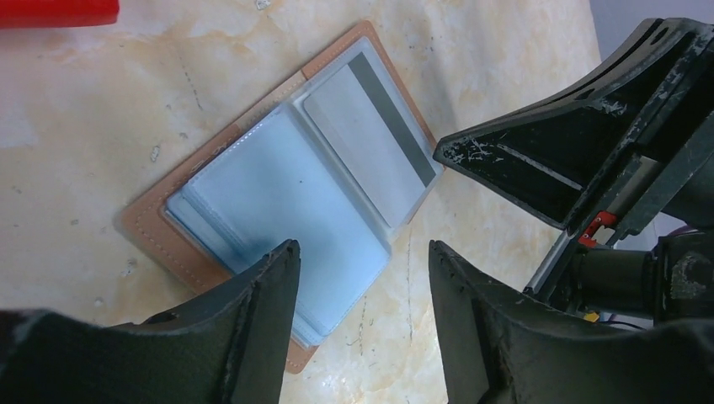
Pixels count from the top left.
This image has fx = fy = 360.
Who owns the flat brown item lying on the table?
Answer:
The photo doesn't show who owns it, so I can't tell.
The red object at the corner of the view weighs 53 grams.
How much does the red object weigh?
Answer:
53 grams
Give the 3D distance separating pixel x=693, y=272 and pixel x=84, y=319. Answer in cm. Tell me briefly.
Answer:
approx 38.3cm
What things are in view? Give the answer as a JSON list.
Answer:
["pale tabletop", "flat brown holder with pale panels", "pale card with a dark stripe", "red object", "black gripper fingers", "black mechanical device"]
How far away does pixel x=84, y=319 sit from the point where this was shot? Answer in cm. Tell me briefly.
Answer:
Approximately 12.2cm.
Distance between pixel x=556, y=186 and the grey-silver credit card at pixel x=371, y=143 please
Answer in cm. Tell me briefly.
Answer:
Straight line: 9.9cm.
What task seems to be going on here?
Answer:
Grippers seem to be handling a flat brown holder and the striped card in it.
